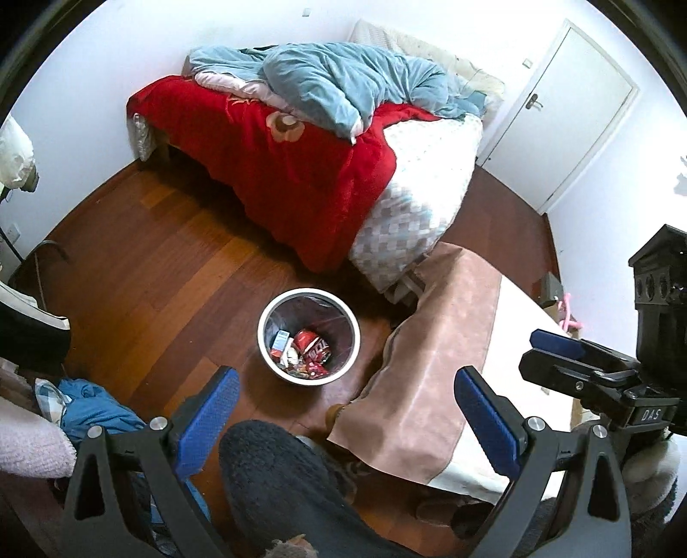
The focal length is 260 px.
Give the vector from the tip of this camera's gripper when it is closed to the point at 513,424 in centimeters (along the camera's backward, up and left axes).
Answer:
(6.7, -0.8, -5.4)

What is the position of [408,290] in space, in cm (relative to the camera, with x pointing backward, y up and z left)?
(-88.0, 0.5, -21.5)

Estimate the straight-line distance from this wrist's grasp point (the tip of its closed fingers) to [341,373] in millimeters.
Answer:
478

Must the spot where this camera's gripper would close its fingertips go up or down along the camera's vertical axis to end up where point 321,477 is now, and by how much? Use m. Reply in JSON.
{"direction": "down", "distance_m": 0.255}

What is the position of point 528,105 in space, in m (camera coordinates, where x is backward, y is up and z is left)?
(-1.499, 1.705, -1.676)

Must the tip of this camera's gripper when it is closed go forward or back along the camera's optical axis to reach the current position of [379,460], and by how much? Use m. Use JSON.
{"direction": "forward", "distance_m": 0.240}

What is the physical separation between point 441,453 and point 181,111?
137.9 centimetres

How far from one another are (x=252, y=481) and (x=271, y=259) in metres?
0.84

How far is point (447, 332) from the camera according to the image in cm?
52.0

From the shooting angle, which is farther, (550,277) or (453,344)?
(550,277)

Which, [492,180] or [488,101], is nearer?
[488,101]

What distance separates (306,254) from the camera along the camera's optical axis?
914 millimetres

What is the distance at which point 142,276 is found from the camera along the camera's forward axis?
0.80 meters

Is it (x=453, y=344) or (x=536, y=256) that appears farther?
(x=536, y=256)

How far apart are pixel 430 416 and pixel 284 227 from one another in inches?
29.49

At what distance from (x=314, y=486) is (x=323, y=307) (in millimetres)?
463

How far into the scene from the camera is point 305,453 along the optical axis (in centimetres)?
35.9

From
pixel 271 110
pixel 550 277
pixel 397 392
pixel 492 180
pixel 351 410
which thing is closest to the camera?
pixel 397 392

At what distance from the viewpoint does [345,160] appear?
0.65 meters

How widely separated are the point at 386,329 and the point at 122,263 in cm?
112.7

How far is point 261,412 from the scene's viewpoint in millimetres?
722

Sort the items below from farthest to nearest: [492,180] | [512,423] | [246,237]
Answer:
1. [492,180]
2. [246,237]
3. [512,423]

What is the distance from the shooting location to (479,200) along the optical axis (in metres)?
1.80

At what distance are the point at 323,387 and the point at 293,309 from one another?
0.30m

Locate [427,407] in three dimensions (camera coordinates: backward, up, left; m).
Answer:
(-0.428, -0.208, -0.149)

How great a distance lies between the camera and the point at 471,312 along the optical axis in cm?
57.0

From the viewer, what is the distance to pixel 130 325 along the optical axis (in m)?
0.70
